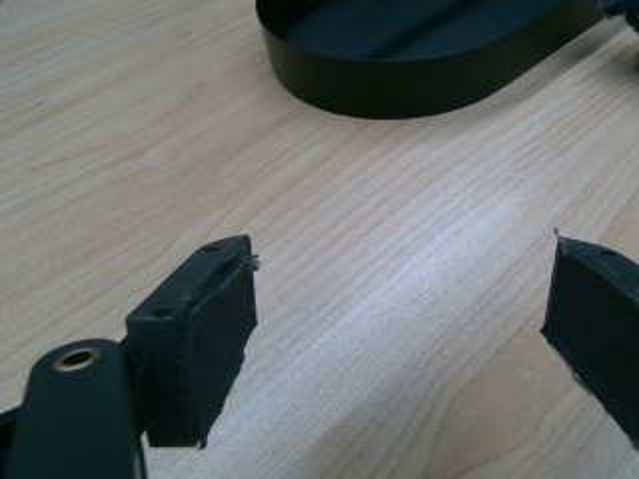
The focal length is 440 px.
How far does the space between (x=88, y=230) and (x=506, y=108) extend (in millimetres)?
199

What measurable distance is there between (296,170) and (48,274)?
4.33 inches

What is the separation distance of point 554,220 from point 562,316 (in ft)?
0.28

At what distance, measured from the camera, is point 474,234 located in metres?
0.16

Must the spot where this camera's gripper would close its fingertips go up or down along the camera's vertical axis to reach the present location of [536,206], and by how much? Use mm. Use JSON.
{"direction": "up", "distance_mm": 21}

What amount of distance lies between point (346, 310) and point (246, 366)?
0.125 ft

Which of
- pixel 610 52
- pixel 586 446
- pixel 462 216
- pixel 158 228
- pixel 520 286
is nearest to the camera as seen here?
pixel 586 446

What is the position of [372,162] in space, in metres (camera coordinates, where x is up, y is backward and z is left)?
(0.035, -0.194, -0.024)

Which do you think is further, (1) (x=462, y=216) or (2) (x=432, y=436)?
(1) (x=462, y=216)

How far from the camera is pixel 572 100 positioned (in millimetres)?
198

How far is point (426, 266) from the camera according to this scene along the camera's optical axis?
157 mm

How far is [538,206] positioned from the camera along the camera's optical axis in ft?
0.54

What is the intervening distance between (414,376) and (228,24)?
259 millimetres

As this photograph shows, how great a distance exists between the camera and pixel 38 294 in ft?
0.59

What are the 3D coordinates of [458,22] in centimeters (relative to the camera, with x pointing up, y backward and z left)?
(12.8, -24.9, -8.2)

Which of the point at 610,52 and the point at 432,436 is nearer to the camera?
the point at 432,436

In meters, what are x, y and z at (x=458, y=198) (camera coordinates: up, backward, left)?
(0.017, -0.174, -0.057)

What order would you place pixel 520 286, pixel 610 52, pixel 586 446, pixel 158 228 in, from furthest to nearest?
pixel 610 52
pixel 158 228
pixel 520 286
pixel 586 446

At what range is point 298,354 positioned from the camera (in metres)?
0.15

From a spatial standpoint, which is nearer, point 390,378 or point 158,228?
point 390,378

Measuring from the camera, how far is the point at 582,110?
0.632ft

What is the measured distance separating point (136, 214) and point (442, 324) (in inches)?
5.47

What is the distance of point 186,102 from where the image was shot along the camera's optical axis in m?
0.24

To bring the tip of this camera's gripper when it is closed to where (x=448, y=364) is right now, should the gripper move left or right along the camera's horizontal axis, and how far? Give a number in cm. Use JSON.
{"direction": "right", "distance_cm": 2.1}

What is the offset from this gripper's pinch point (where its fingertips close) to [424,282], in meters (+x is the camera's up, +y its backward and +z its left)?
(-0.008, -0.042, -0.018)

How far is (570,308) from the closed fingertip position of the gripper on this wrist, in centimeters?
4.2

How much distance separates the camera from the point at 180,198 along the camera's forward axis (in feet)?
0.66
